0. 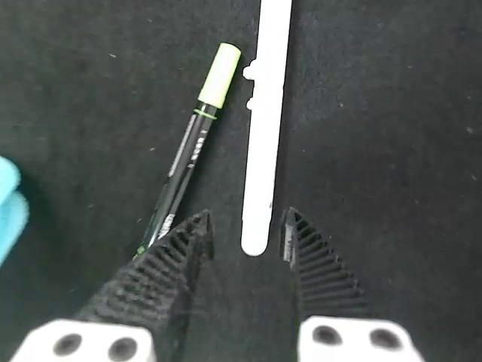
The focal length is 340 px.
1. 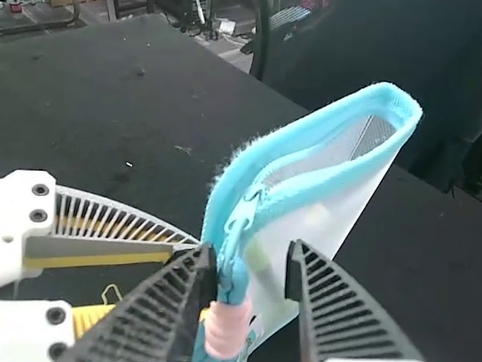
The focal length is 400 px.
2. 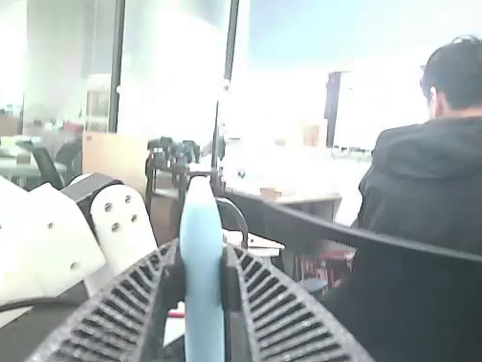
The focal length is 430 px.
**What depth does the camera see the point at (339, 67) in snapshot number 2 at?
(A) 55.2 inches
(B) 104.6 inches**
B

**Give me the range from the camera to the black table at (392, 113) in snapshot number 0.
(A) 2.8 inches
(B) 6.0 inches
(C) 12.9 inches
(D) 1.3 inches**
B

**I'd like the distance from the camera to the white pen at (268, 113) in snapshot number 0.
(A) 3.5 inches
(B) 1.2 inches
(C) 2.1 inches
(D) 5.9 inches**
D

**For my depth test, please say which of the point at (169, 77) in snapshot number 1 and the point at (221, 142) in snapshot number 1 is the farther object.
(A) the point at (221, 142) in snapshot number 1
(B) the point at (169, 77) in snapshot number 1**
B

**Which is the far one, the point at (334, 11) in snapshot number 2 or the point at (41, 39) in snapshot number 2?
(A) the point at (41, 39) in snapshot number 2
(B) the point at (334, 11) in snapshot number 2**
B

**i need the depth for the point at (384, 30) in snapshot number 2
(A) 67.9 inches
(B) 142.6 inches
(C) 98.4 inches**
C

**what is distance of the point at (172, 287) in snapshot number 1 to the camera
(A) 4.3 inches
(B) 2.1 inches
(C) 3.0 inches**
A

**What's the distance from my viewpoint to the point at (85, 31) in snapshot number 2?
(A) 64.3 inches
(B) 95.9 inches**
B

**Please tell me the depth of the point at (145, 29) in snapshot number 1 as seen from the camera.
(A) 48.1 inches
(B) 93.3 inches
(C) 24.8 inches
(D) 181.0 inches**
C

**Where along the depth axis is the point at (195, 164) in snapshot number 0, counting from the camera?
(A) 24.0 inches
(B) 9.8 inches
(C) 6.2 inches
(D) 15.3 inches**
C

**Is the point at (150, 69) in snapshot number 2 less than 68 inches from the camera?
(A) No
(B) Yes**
A

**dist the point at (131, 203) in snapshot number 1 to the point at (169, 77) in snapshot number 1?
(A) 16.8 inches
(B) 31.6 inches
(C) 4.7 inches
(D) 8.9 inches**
D

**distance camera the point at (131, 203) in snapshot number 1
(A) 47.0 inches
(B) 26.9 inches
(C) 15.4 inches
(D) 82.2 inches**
C

